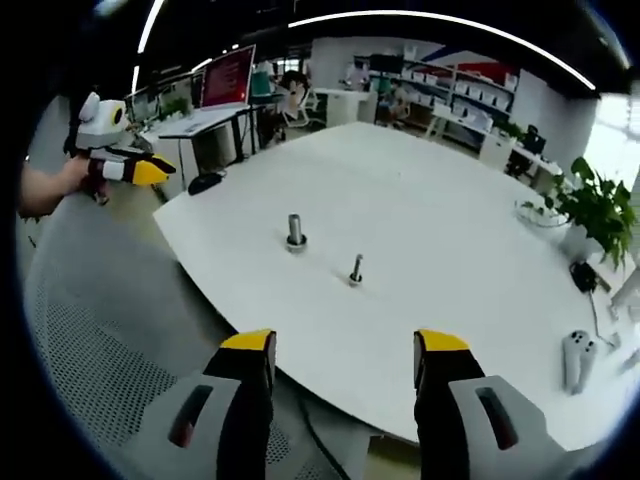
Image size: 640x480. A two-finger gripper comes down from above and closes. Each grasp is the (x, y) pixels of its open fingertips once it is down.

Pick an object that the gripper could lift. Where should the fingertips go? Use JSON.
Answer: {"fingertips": [[350, 261], [363, 280]]}

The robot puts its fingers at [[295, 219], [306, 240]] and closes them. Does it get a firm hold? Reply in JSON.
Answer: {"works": true}

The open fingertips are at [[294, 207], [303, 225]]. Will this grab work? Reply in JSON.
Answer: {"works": false, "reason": "finger_hits_object"}

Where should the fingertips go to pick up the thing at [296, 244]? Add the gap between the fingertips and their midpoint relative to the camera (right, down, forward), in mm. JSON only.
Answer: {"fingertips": [[285, 235], [304, 228]], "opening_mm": 36, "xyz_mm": [-69, -13, 350]}

